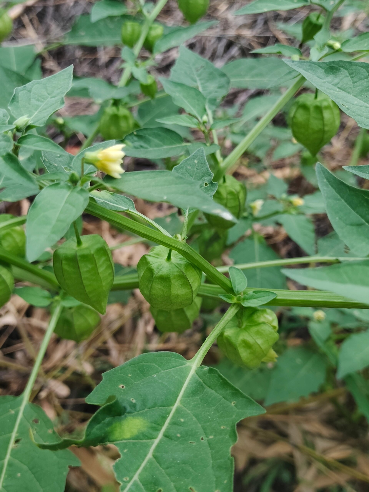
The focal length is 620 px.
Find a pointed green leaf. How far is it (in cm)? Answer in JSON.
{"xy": [53, 216], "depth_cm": 21.1}
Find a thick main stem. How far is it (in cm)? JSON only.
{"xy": [258, 128], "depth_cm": 31.8}
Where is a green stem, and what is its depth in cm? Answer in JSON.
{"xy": [161, 241], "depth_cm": 24.7}
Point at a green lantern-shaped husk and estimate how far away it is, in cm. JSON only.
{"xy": [85, 270], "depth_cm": 25.4}
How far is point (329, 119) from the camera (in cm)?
32.1
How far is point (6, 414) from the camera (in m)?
0.314
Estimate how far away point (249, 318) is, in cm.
27.4
